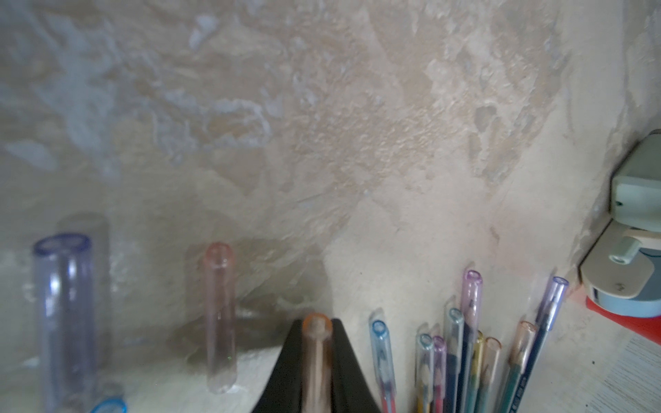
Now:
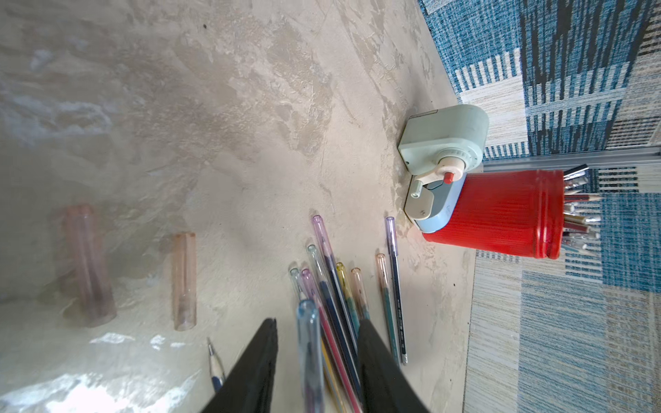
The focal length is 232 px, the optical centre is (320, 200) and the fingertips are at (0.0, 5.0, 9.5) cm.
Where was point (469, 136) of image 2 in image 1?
out of view
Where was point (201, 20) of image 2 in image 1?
out of view
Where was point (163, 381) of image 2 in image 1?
out of view
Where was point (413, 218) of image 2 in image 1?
[595, 287]
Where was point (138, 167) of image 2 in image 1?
[289, 196]
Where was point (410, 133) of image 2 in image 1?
[649, 160]
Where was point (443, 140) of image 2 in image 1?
out of view
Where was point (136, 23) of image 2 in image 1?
out of view
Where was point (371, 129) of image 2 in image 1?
[587, 148]
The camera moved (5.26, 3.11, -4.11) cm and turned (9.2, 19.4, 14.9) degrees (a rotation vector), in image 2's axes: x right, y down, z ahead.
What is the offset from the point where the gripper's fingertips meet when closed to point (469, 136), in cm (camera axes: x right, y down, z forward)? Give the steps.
In image 1: out of view, so can't triangulate
Depth by eye ~ 24.4 cm
Right of the camera ~ 15.8 cm
Down from the camera ~ -6.3 cm
Offset = (right, down, depth) - fingertips = (15.8, -6.3, 24.4) - (0.0, 5.0, 9.5) = (15.8, -11.3, 14.9) cm
Between the fingers? no
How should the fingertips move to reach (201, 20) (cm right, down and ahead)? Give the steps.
In image 1: out of view, so can't triangulate
Depth by eye ~ 13.0 cm
Right of the camera ~ -6.7 cm
Down from the camera ~ -9.5 cm
Offset = (right, down, depth) - fingertips = (-6.7, -9.5, 13.0) - (0.0, 5.0, 9.5) = (-6.7, -14.5, 3.5) cm
Between the fingers? no
